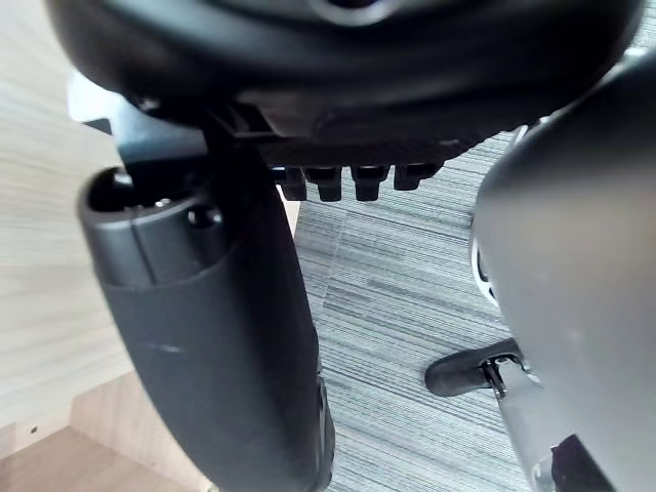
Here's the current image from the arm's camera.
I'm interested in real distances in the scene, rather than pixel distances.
Q: distance between pixel (x=547, y=324) and pixel (x=412, y=332)? 51.2 cm.
Q: distance between pixel (x=131, y=446) and pixel (x=441, y=364)? 61.2 cm.
Q: distance between pixel (x=616, y=448) and pixel (x=96, y=233)? 12.4 cm.
Under 99 cm from the camera, pixel (x=441, y=364)? Write 1 for yes and 0 for no. 1
